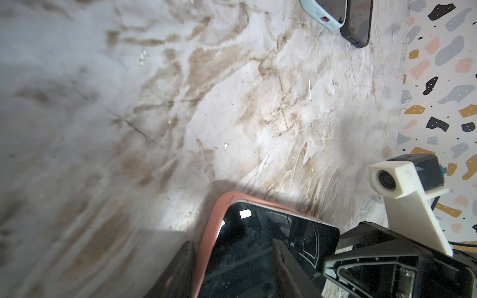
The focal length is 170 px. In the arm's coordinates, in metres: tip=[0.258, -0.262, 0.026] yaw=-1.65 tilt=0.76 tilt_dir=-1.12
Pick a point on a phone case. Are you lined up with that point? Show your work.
Phone case: at (360, 44)
Spot straight below the gripper: (227, 249)
Gap right in the image ≈ 0.213 m
Gap up in the image ≈ 0.171 m
Image right, in the arm's axes = (cos(yaw), sin(yaw)) = (cos(-1.65), sin(-1.65)) = (-0.079, -0.997)
Image up, in the arm's axes = (-sin(yaw), cos(yaw)) = (0.997, -0.079)
Move = gap right * image right + gap up * image up = 0.213 * (-0.079, -0.997) + 0.171 * (0.997, -0.079) = (0.154, -0.226) m
Goal = tip + move = (0.258, -0.262) + (0.154, -0.226) = (0.412, -0.488) m
Distance to move = sqrt(0.154^2 + (-0.226)^2) = 0.273 m
Lined up (within 0.02 m)? 0.273 >= 0.02, so no
